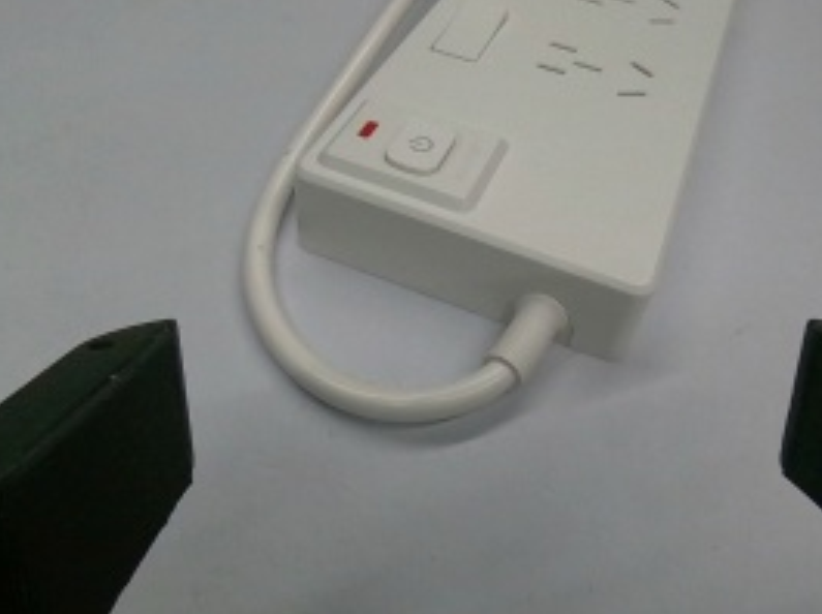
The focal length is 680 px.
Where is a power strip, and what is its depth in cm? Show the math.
Location: (491, 172)
Edges: (367, 82), (684, 169)
Apparent span = √((684 - 367)² + (169 - 82)²) = 329 px
True span ≈ 8.4 cm
Depth = focal length × true span / apparent span = 680 × 8.4 / 329 = 17.4 cm
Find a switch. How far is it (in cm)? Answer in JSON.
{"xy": [423, 144], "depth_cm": 16.0}
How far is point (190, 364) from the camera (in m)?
0.150
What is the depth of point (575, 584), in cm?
12.9
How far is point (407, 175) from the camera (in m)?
0.153
